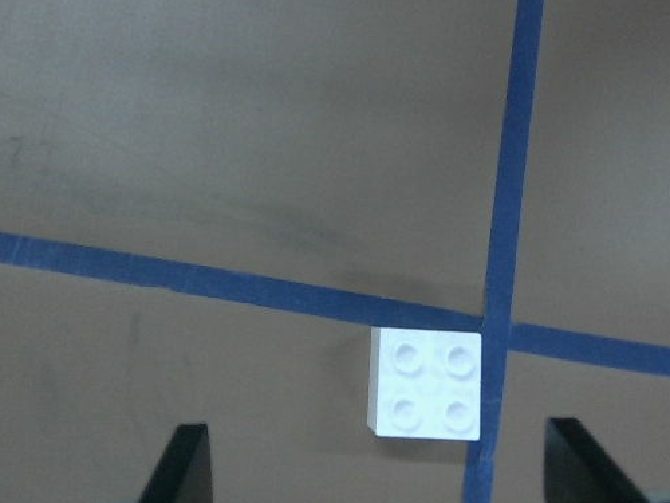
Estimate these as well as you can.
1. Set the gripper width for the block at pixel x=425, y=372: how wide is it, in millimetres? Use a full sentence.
The real width of the block at pixel x=425, y=372 is roughly 33 millimetres.
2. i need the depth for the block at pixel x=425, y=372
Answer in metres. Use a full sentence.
Measured from the camera, the block at pixel x=425, y=372 is 0.190 metres away.
